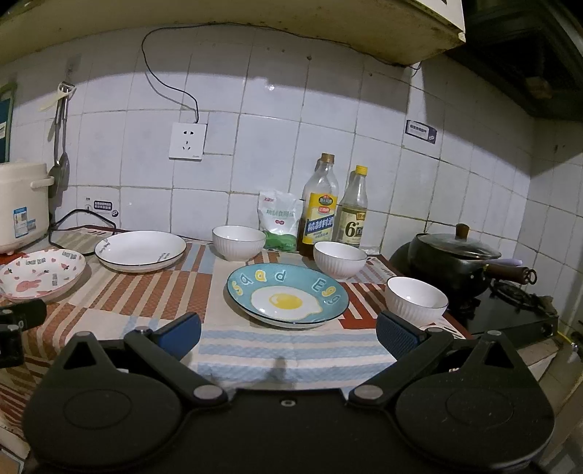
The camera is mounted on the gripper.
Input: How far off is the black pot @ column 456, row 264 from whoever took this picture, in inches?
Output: Depth: 21.6 in.
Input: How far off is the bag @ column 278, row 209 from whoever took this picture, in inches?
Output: Depth: 27.0 in.
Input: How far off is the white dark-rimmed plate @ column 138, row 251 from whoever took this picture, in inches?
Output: Depth: 21.2 in.
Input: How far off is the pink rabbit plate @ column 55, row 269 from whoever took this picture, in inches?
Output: Depth: 15.2 in.
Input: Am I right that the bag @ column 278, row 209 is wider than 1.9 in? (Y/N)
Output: Y
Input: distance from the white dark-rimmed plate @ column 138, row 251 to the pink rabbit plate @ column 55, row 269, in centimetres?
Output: approx 20.0 cm
